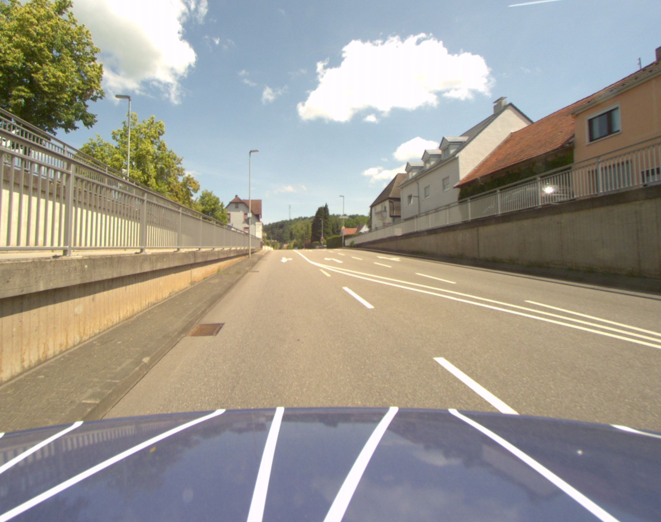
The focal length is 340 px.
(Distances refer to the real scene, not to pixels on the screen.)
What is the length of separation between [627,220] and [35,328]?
14002 mm

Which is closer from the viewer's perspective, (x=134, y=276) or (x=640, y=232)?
(x=134, y=276)

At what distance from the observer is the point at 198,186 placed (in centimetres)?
3305

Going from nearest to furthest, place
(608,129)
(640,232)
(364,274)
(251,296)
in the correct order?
(251,296) → (640,232) → (364,274) → (608,129)

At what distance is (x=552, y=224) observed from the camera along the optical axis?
13588 mm

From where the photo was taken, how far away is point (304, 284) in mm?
12004

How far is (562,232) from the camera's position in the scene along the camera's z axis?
13157 mm

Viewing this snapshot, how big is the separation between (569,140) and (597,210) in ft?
42.1

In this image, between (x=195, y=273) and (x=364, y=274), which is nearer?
(x=195, y=273)

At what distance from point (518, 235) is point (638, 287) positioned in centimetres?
558

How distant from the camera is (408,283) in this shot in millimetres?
12031

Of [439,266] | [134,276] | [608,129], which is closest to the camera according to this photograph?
[134,276]

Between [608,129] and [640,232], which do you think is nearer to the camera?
[640,232]

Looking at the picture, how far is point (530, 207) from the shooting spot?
14.7 meters

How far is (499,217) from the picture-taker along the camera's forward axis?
16552 millimetres

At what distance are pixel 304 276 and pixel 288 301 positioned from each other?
18.9 feet

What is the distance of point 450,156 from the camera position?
33537mm

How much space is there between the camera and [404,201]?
44935 millimetres

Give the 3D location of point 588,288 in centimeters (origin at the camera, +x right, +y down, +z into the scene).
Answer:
(714, 72, 1082)

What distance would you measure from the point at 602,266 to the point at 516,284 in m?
2.49

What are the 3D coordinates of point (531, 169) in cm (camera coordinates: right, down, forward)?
(1308, -618, 2440)

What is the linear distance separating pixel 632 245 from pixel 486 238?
6704mm

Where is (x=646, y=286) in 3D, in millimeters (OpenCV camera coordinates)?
(8090, 609, 10227)
